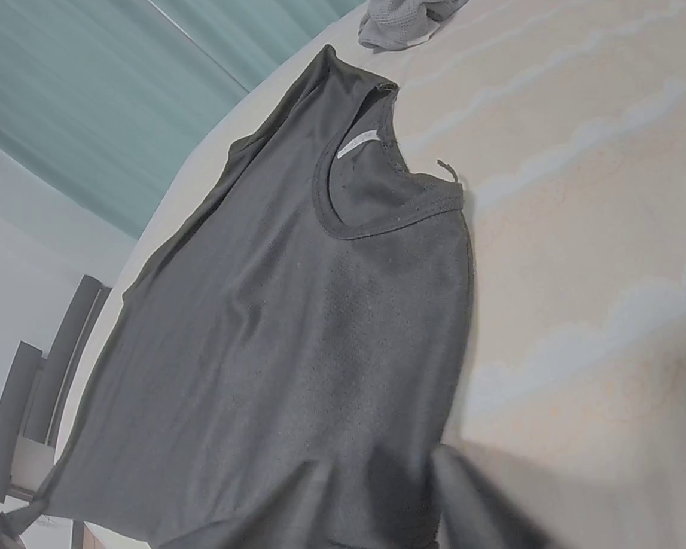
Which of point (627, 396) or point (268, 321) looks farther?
point (268, 321)

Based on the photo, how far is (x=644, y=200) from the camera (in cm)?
7.8

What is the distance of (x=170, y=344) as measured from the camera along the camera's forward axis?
0.986 ft

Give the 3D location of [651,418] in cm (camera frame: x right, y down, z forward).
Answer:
(8.0, 3.7, 5.2)

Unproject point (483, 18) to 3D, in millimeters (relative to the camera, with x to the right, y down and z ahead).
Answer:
(128, -249, 231)

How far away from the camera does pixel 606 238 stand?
0.273 ft

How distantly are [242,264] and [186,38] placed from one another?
1749mm

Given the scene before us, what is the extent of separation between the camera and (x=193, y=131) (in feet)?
5.609

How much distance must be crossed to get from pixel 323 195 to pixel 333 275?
74 millimetres

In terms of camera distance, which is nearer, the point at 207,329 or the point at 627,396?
the point at 627,396

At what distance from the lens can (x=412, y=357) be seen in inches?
4.54

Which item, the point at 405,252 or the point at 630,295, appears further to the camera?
the point at 405,252

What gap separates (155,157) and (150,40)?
0.766 metres

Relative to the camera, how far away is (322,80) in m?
0.332

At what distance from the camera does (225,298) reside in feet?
0.767

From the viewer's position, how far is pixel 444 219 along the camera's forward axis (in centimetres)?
12.8

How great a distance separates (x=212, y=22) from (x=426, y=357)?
5.960ft

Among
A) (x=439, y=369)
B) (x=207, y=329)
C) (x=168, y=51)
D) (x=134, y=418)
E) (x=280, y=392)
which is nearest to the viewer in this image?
(x=439, y=369)

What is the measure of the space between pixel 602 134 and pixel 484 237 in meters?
0.073

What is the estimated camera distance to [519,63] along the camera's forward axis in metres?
0.161

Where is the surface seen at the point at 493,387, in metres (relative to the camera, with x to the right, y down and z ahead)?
(0.047, 0.036, 0.087)

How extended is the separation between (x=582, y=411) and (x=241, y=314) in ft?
0.632

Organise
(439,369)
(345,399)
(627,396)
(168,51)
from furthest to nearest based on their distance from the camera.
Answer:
1. (168,51)
2. (345,399)
3. (439,369)
4. (627,396)
